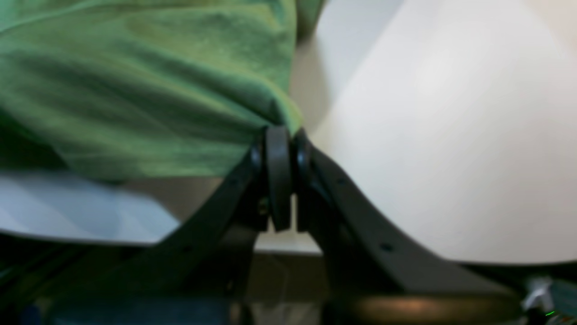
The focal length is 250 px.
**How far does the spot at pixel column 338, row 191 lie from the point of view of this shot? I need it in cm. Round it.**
8 cm

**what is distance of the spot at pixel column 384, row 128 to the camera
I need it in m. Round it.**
0.25 m

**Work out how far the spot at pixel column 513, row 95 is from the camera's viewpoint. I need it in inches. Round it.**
12 in

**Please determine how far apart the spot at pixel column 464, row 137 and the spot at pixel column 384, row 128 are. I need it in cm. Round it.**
10 cm

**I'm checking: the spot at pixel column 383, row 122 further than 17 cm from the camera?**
yes

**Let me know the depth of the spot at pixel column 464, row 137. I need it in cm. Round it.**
27 cm

